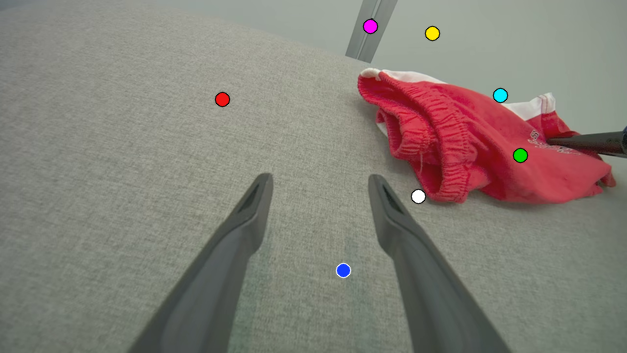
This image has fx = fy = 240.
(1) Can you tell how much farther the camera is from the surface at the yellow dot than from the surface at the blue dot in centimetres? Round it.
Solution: 46
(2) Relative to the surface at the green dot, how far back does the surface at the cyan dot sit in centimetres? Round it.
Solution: 51
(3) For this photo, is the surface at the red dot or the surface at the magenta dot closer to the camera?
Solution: surface at the red dot
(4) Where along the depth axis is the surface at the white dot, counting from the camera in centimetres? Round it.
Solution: 17
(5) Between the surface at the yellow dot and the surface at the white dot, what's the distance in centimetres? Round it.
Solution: 59
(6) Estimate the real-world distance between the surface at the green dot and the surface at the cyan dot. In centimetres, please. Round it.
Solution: 67
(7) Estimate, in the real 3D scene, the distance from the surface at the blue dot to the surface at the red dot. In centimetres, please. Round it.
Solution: 15
